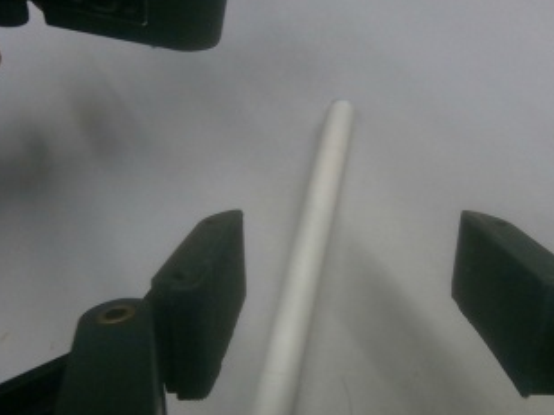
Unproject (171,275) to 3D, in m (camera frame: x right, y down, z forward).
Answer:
(-0.018, 0.012, 0.071)

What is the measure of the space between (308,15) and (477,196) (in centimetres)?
14.3

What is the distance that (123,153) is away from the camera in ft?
0.653

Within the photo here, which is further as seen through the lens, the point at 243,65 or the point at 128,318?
the point at 243,65

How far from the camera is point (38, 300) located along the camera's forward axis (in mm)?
170

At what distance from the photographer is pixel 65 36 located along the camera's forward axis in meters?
0.253

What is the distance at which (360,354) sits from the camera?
13.4cm

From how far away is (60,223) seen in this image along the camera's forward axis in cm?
18.6

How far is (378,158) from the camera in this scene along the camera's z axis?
0.170 meters

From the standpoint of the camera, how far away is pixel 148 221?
7.00 inches

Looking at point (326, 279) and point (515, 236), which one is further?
point (326, 279)

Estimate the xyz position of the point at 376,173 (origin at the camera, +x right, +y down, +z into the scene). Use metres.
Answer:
(0.044, -0.015, 0.167)

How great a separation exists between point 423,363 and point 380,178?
7.5cm

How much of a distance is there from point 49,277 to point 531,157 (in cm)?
21.0

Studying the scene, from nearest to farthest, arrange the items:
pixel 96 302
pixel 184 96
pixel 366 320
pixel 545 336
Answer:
pixel 545 336 → pixel 366 320 → pixel 96 302 → pixel 184 96

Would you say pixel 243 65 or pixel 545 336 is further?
pixel 243 65

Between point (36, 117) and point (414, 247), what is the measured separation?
0.207 m

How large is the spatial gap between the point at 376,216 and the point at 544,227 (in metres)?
0.064

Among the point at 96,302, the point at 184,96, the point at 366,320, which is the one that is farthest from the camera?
the point at 184,96

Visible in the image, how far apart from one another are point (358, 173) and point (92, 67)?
16.9cm

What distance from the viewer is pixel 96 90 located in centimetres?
22.4

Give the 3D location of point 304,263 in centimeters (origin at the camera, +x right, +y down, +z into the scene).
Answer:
(1.1, 2.1, 14.4)

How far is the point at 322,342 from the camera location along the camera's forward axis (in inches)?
5.48
